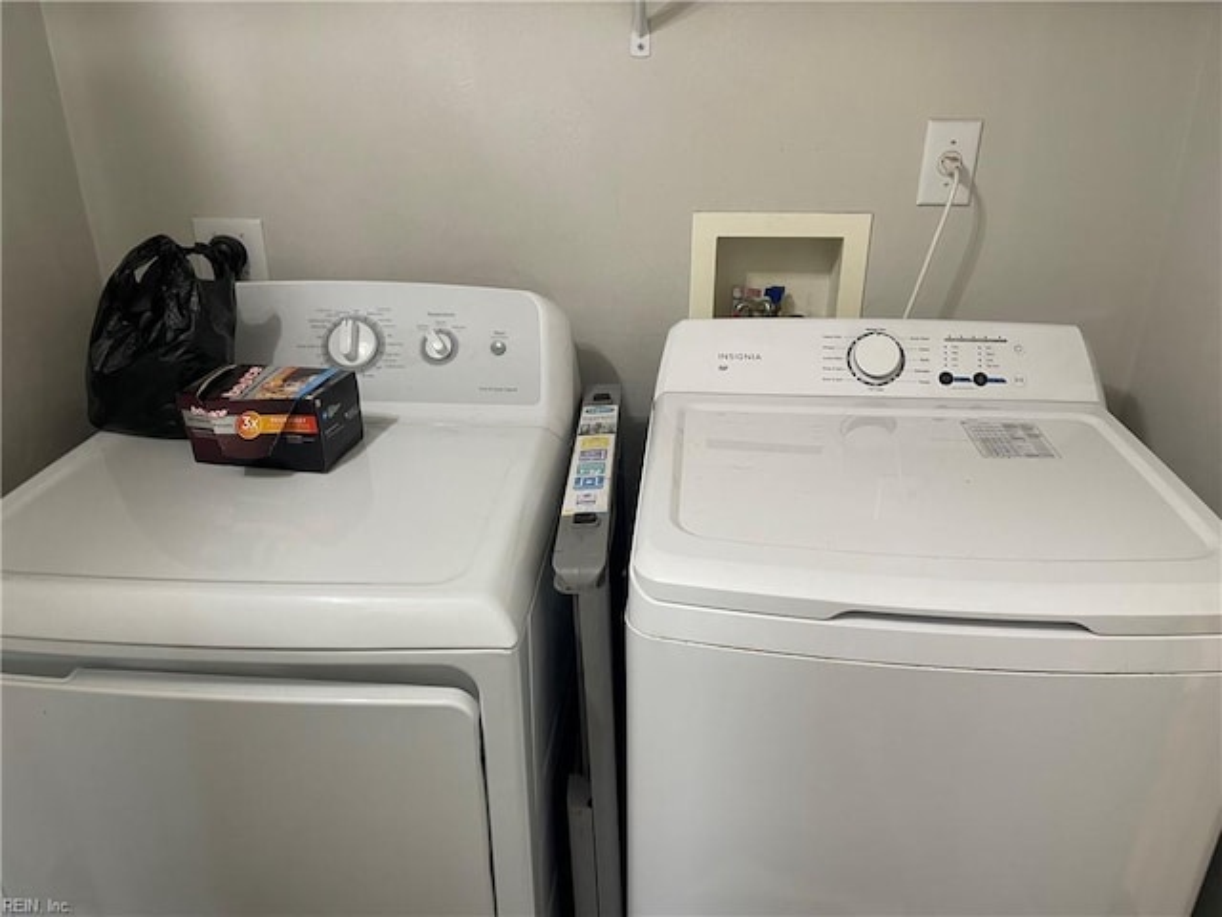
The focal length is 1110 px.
Which is bigger in real life, the outlet cover plate near x=934, y=151 or the control panel near x=883, y=358?
control panel
Can you estimate how wide the black plastic bag actually is? I need it in centimetres. Number only.
19
For my lab report, what is the width of the outlet cover plate near x=934, y=151? I need it in centimetres. Number only.
7
What's the span of the black plastic bag along its longest direction? I need it in centimetres. Number only.
28
What is the distance between the camera and the outlet cover plate near x=934, y=151? I need it in centimetres. Number only.
153
